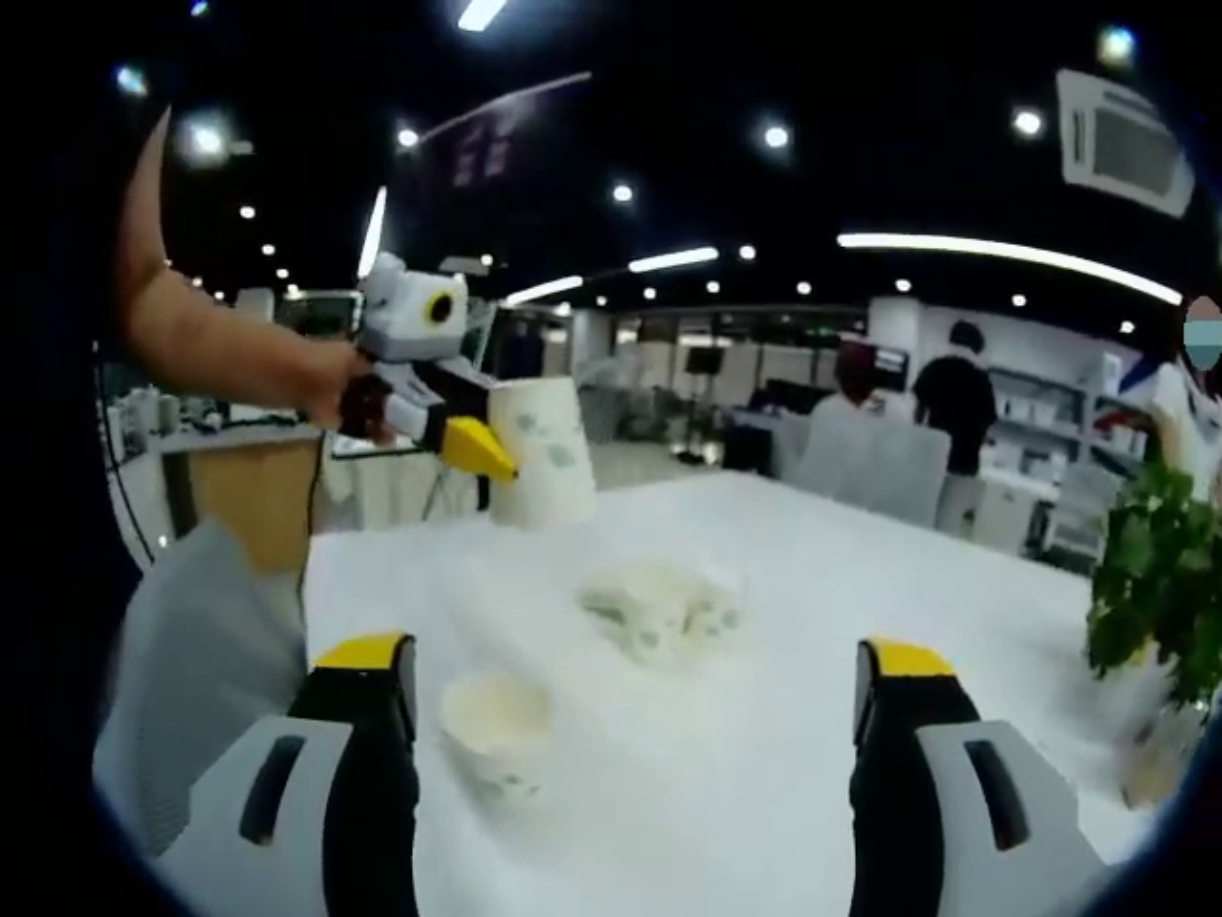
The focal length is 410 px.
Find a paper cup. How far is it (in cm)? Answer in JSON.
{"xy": [531, 411], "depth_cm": 21.5}
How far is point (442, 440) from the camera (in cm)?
21.9
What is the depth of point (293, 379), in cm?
22.9
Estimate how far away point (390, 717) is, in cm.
6.2
